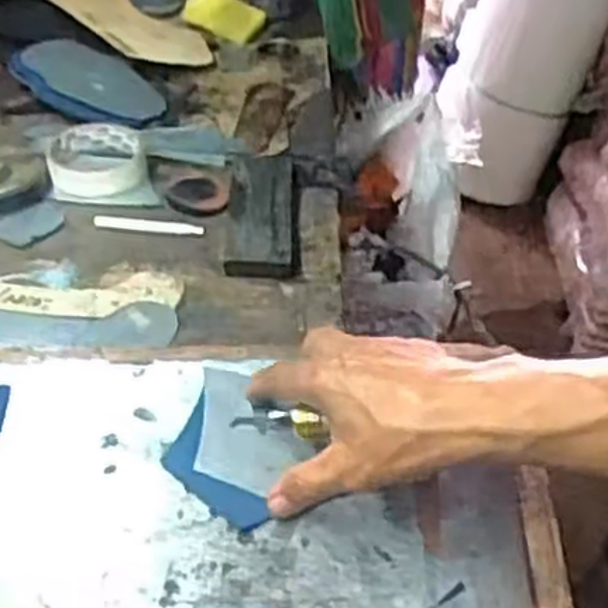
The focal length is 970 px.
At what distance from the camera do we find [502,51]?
7.082ft

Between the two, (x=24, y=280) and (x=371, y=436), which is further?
(x=24, y=280)

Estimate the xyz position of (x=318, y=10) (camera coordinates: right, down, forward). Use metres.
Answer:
(0.015, -0.327, 1.098)

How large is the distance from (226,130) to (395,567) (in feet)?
1.84

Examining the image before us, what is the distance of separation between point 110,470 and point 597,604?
1.11 meters

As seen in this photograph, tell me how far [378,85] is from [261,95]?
225 mm

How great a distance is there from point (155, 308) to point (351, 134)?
0.54 meters

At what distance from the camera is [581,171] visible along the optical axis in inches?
88.28

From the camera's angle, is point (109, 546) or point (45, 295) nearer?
point (109, 546)

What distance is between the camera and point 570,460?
432 mm

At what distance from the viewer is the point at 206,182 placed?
0.82 meters

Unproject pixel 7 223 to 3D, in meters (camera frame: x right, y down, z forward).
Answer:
(-0.240, -0.065, 0.779)

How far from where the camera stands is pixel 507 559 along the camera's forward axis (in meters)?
0.51

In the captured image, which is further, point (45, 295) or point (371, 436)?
point (45, 295)

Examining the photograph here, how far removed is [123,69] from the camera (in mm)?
1000

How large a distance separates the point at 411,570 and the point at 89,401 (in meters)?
0.23

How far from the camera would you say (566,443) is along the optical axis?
0.43m

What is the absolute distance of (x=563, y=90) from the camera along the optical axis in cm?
221.6

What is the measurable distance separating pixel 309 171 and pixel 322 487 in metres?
0.42

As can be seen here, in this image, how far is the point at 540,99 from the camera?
86.78 inches

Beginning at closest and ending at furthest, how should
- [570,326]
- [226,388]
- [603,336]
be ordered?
[226,388] → [603,336] → [570,326]

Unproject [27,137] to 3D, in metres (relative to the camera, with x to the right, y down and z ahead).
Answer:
(-0.263, -0.158, 0.919)

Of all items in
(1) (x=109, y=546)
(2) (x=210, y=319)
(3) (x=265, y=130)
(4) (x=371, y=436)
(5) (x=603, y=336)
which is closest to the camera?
(4) (x=371, y=436)
